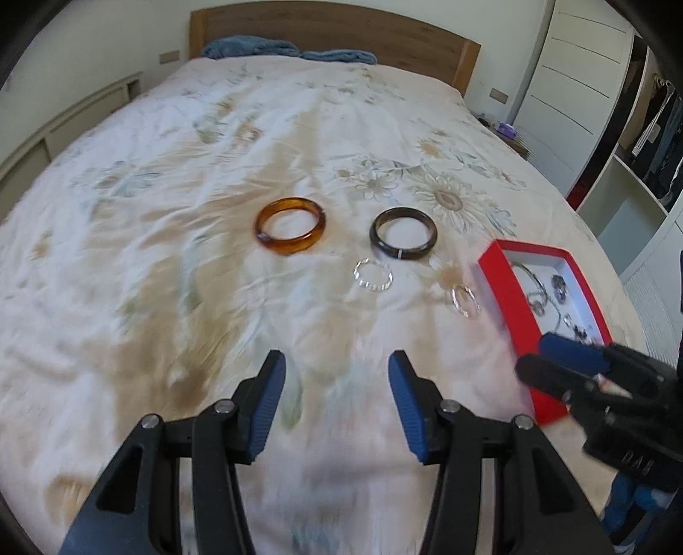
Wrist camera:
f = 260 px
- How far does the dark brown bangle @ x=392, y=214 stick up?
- Its top is 1.7 cm up.
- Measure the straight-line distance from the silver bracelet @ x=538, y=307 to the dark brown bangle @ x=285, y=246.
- Roughly 31.2 cm in a straight line.
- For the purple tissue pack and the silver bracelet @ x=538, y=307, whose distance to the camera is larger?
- The purple tissue pack, it's more distant.
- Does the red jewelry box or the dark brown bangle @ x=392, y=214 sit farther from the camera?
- My answer is the dark brown bangle.
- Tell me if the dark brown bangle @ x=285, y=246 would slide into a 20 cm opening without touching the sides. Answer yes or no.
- yes
